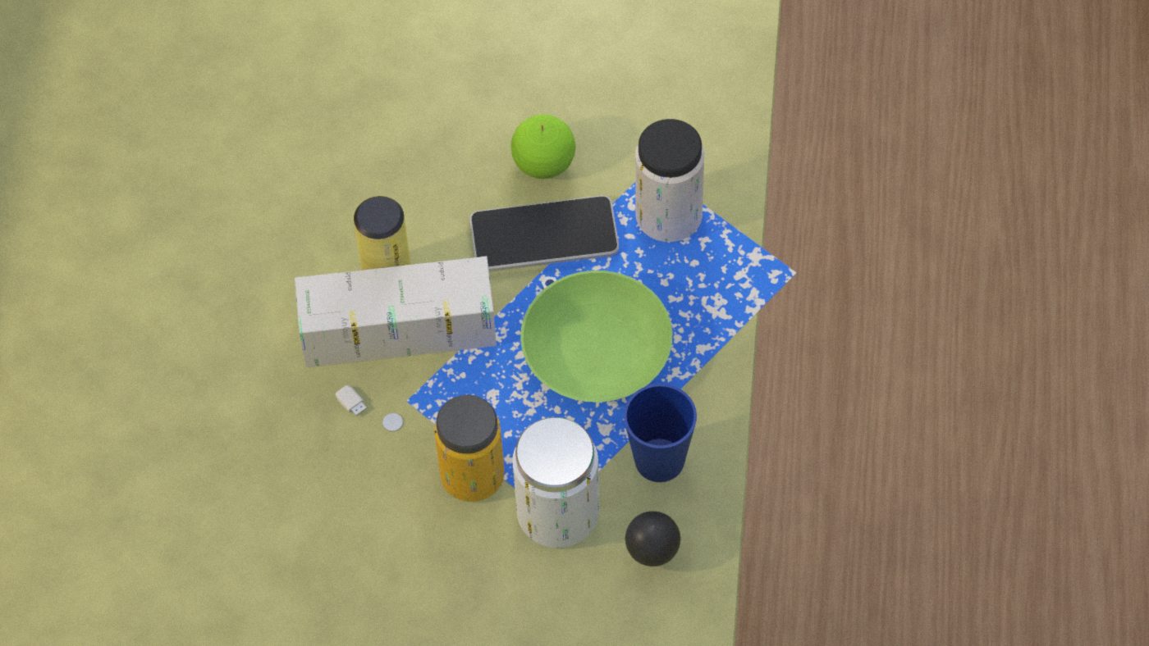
Q1. Estimate depth: the bowl at (596, 336). Tell me briefly.
A1. 10.2 feet, roughly.

Q2. I'd like the distance from the camera to the plug at (350, 400). Tell me briefly.
A2. About 10.1 feet from the camera.

Q3. What is the depth value of the point at (769, 129)? Tell me briefly.
A3. 10.7 feet.

Q4. Which is the more distant of the jar at (469, 448) and the point at (744, 538)? Tell me briefly.
A4. The point at (744, 538) lies farther out.

Q5. How far away from the viewer does the phone at (545, 233) sit? Tell me briefly.
A5. Its depth is about 10.4 feet.

Q6. How far does the camera sit from the point at (1002, 548)? Tell me briefly.
A6. Close to 12.5 feet.

Q7. What's the distance to the point at (208, 202) from the camera position? Tell me briefly.
A7. It's 10.5 feet away.

